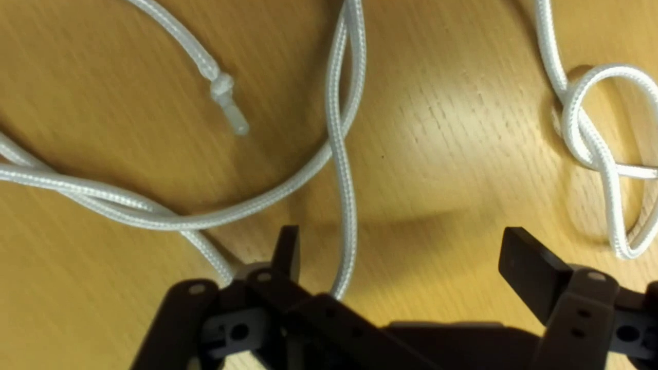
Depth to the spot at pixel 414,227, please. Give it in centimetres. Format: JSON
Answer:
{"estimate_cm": 18.3}
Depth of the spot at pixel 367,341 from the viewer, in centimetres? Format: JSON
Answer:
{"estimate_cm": 8.1}
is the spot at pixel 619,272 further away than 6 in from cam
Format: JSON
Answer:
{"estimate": true}
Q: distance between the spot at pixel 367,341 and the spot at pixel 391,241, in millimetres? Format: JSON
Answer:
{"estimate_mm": 105}
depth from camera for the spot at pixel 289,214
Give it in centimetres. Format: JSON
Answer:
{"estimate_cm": 17.7}
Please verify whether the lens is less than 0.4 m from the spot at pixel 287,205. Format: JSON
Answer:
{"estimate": true}
